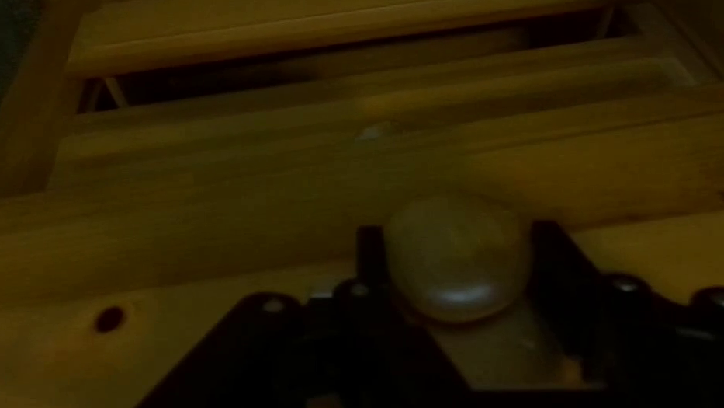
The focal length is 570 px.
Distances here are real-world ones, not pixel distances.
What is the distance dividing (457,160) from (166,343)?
0.114 meters

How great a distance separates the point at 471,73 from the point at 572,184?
12.01 inches

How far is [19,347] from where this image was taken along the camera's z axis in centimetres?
18.0

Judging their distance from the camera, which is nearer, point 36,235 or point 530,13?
point 36,235

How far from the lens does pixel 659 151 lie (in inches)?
8.10

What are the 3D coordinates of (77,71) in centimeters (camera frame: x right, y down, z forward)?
(-24.9, -11.6, 49.3)

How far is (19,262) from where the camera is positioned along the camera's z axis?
0.191 m

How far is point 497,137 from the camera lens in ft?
0.684

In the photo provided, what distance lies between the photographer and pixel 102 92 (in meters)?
0.519

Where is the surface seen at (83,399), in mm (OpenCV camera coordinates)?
(-81, 56, 166)

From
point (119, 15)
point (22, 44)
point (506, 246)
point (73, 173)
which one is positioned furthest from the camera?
point (22, 44)

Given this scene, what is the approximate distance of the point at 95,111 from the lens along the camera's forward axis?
49.6 cm

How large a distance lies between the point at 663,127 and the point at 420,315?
116 mm

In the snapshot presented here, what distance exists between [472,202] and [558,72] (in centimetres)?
33.9

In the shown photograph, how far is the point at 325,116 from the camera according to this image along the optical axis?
0.459 meters

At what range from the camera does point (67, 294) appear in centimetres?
19.2

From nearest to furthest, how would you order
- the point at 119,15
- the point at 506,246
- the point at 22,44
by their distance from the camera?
the point at 506,246 < the point at 119,15 < the point at 22,44

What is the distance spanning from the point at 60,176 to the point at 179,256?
301 millimetres

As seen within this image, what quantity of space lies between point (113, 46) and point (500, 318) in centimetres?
45.4

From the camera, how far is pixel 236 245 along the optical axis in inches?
7.74

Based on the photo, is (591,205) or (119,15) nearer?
(591,205)

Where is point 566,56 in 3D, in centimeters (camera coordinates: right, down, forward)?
(17.8, -12.9, 49.5)
